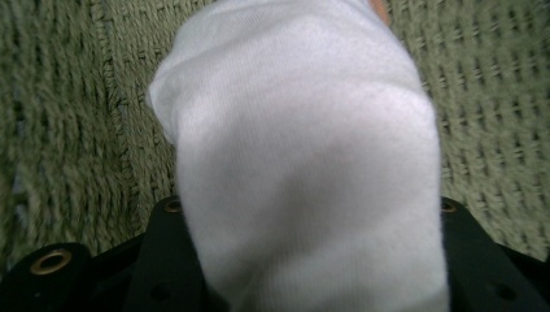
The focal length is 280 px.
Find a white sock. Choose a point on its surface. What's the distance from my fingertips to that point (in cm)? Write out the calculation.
Where the fingertips would meet: pixel (300, 161), depth: about 11.2 cm
White sock: pixel (305, 169), depth: about 5.9 cm
Ahead = object depth - fingertip depth = 5.9 - 11.2 = -5.3 cm
Right of the fingertips: about -0.4 cm
Down from the fingertips: about 0.1 cm
Distance = sqrt(ahead^2 + right^2 + down^2) = sqrt((-5.3)^2 + (-0.4)^2 + 0.1^2) = 5.3 cm
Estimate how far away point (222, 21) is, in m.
0.073
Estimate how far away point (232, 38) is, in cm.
6.9
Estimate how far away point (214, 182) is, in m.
0.064
